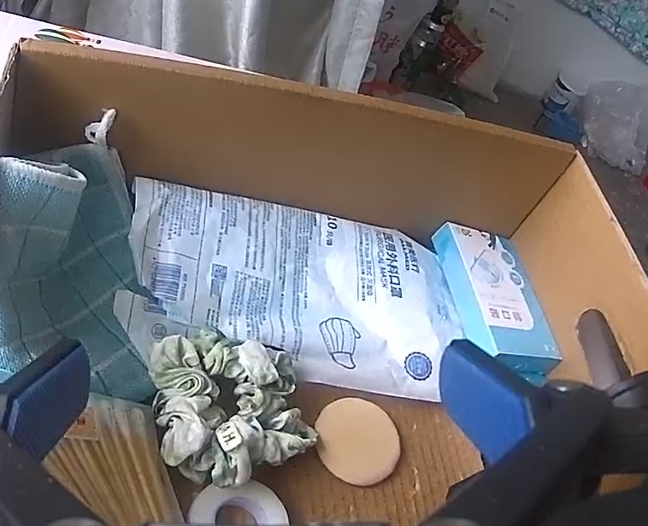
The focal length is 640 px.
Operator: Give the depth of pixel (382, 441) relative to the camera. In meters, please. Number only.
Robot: 0.354
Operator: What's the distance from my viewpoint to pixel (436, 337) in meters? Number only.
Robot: 0.400
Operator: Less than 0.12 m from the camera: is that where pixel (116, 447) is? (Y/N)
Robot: N.
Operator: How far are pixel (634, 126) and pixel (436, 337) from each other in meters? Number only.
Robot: 1.608
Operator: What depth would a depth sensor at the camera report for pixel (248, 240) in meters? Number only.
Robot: 0.374
